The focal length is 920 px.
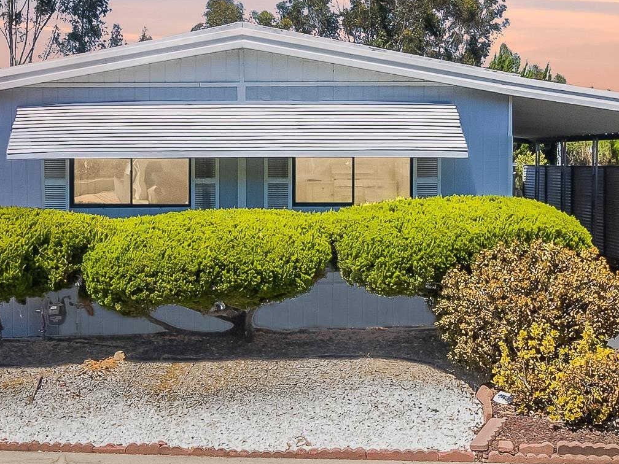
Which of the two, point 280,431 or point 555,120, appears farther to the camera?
point 555,120

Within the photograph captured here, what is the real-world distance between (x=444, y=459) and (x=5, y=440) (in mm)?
3944

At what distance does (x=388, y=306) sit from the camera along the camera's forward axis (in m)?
12.1

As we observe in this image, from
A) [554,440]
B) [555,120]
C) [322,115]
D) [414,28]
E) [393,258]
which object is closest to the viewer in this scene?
[554,440]

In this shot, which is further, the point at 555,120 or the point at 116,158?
the point at 555,120

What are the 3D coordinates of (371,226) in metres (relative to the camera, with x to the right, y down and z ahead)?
(0.66, -0.06, 9.99)

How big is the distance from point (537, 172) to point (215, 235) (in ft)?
48.3

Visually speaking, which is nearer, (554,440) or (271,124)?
(554,440)

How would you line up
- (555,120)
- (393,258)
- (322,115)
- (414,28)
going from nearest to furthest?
(393,258) < (322,115) < (555,120) < (414,28)

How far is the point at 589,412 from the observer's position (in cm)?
842

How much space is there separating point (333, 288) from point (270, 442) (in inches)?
150

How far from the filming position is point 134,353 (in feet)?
35.2

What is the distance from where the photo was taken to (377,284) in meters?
9.83

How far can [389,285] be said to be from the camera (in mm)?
9797

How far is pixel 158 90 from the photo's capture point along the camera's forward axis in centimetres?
1179

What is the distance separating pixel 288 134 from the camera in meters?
11.3

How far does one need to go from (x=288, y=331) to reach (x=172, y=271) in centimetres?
256

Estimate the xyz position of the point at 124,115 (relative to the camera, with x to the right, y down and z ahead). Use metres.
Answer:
(-2.33, -1.47, 11.38)

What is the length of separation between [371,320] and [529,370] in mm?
3478

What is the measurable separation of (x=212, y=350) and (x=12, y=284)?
8.01 feet

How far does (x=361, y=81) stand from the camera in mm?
12006

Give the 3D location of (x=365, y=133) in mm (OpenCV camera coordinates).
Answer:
(682, -1224, 11420)

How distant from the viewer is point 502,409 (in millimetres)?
8892
